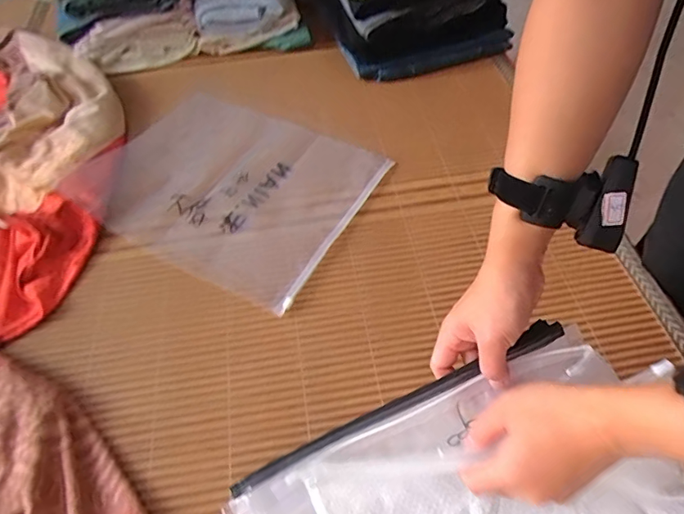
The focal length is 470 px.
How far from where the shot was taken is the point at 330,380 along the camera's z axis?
493mm

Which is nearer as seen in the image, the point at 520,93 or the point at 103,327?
the point at 520,93

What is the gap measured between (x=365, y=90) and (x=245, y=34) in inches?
9.95

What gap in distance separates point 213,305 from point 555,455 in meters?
0.383

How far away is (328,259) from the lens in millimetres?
579

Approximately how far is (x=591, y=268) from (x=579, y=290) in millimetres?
35

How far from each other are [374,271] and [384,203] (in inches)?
4.44

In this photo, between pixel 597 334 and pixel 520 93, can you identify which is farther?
pixel 597 334

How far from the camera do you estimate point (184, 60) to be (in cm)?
89.4

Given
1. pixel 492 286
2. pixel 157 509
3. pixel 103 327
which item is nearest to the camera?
pixel 492 286

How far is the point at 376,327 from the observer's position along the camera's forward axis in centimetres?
52.5

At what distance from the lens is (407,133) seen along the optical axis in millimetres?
722

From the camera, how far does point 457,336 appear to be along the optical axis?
0.383 metres

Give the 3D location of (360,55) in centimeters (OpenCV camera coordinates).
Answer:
(3.0, -33.4, 77.8)

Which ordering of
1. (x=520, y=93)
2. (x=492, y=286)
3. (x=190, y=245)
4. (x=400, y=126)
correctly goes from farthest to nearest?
(x=400, y=126) → (x=190, y=245) → (x=492, y=286) → (x=520, y=93)

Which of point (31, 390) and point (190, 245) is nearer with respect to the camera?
point (31, 390)

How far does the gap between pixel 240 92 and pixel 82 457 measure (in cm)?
61.2

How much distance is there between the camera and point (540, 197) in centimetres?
32.7

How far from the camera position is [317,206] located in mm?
637

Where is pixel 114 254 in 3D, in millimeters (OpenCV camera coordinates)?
(-294, -3, 608)

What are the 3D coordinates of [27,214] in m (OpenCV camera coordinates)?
(-0.408, -0.056, 0.610)

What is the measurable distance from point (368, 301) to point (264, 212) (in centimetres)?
19.9

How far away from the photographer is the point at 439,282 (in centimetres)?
55.6
